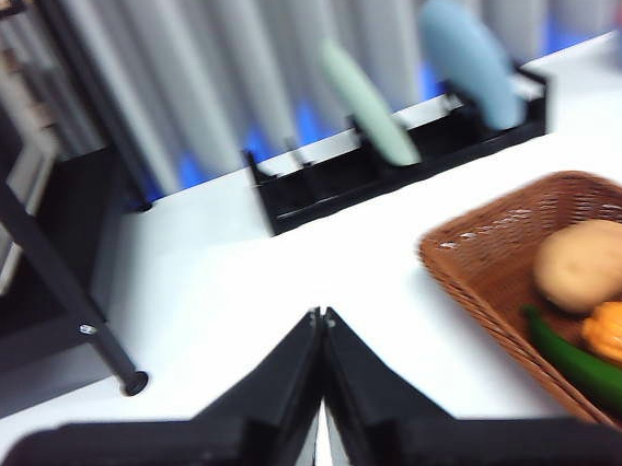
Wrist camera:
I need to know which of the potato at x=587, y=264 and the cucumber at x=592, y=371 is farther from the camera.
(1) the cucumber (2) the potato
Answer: (2)
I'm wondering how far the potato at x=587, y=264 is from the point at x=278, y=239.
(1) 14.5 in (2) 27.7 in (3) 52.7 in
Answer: (1)
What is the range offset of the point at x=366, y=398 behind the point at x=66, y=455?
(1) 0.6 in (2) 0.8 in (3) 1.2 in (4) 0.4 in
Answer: (3)
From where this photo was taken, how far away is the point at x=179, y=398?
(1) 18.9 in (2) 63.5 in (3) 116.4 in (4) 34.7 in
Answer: (1)
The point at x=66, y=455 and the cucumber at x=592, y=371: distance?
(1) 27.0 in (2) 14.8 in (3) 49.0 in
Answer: (2)
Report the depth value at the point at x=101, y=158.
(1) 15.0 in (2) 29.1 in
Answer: (2)
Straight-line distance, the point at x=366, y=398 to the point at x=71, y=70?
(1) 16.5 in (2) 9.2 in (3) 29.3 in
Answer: (3)
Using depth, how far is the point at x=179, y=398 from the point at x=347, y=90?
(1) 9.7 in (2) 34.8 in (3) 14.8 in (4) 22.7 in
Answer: (3)
